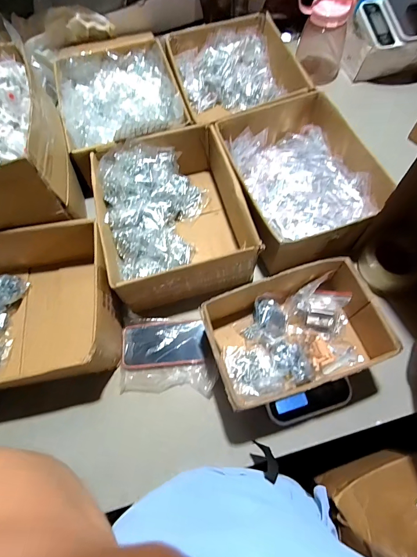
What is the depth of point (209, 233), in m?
0.571
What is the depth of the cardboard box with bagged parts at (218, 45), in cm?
79.2
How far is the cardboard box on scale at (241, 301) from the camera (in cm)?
51.3
